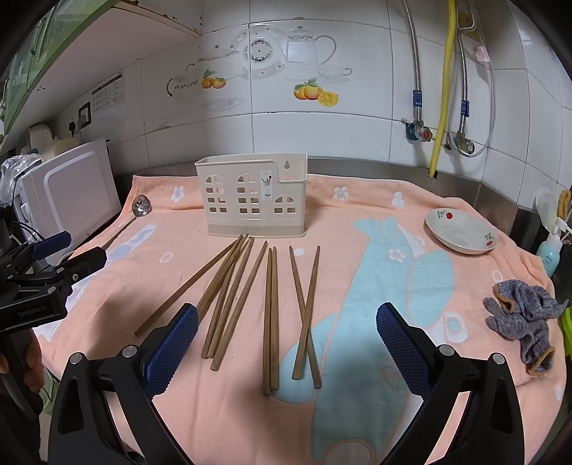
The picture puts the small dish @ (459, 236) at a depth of 37.4 cm.
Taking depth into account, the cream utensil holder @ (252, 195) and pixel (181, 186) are 28.1 cm apart.
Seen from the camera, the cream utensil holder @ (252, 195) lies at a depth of 36.3 cm.
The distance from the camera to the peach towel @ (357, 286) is 29.2 cm.
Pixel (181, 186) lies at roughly 52.5 cm from the camera.
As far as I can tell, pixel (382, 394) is 16.0 cm from the camera.
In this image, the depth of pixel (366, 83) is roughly 37.5 cm.
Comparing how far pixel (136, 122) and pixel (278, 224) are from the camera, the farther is pixel (136, 122).
